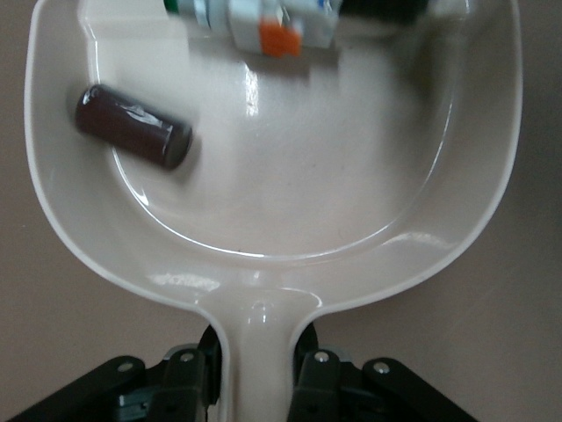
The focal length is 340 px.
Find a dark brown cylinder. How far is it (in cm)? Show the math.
Pixel: (133, 126)
Edge pixels: (122, 149), (143, 103)
Span in the image = √((143 - 122)² + (149 - 103)²) = 51 px
Real span ≈ 2.9 cm
Distance from the camera = focal length · real span / span in the image = 340 · 2.9 / 51 = 19.3 cm
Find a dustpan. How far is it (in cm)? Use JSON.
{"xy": [290, 202], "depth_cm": 20.0}
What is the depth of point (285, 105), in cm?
19.9
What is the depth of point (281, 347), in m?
0.135
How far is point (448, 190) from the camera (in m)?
0.184
